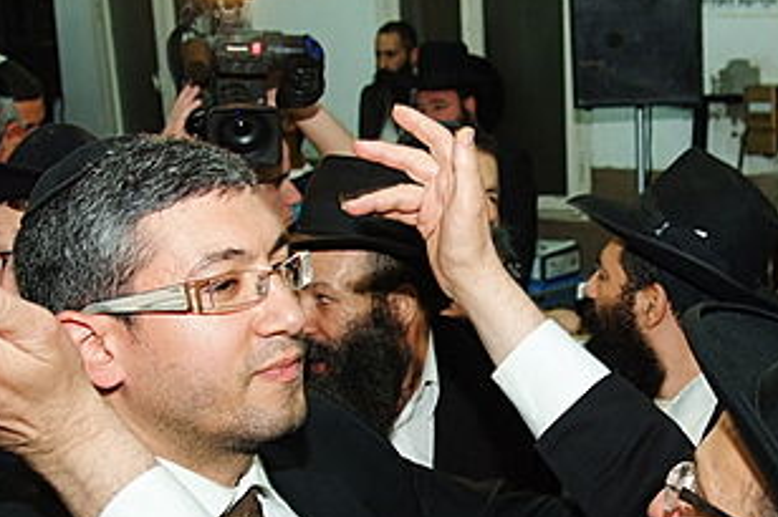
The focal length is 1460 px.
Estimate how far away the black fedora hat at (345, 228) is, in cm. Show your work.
Endpoints: (289, 235), (420, 236)
Real size ≈ 19.6 cm
Size in pixels = √((420 - 289)² + (236 - 235)²) = 131 px
Distance from the camera = focal length × real size / size in pixels = 1460 × 19.6 / 131 = 218.4 cm
